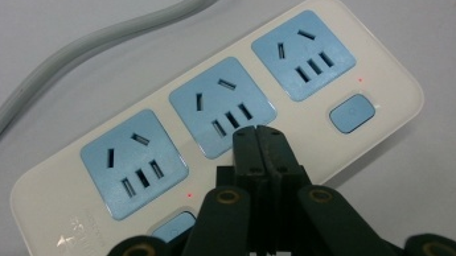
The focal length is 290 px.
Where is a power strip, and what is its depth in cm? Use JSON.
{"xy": [309, 79], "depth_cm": 12.1}
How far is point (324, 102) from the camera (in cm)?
11.8
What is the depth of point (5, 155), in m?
0.15
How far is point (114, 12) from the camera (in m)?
0.17
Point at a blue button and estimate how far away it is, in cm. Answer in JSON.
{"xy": [354, 112], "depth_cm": 11.6}
